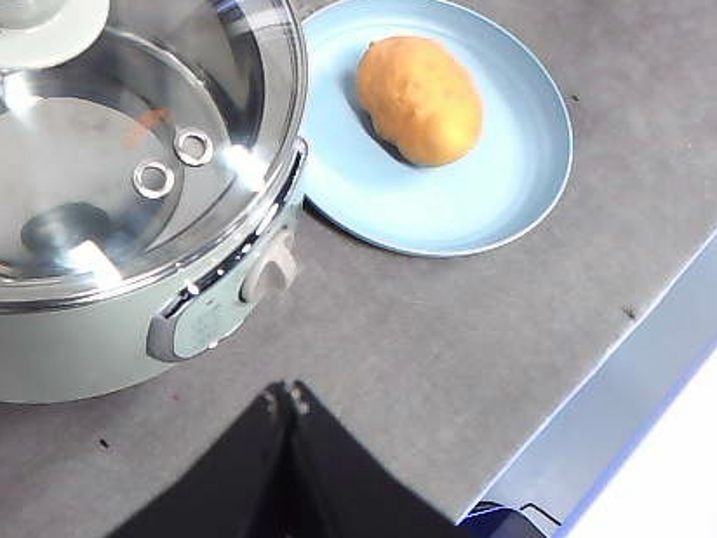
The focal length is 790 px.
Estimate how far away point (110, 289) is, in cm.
30.0
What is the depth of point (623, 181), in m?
0.53
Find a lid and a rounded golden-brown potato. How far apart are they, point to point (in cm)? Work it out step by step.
Lid: at (13, 72), depth ~ 30.7 cm
Rounded golden-brown potato: at (418, 94), depth ~ 47.2 cm
Difference in the image plane ~ 18.6 cm
Depth difference = 47.2 - 30.7 = 16.5 cm
Total distance = sqrt(difference in the image plane**2 + depth difference**2) = sqrt(18.6**2 + 16.5**2) = 24.9 cm
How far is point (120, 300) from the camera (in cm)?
30.4
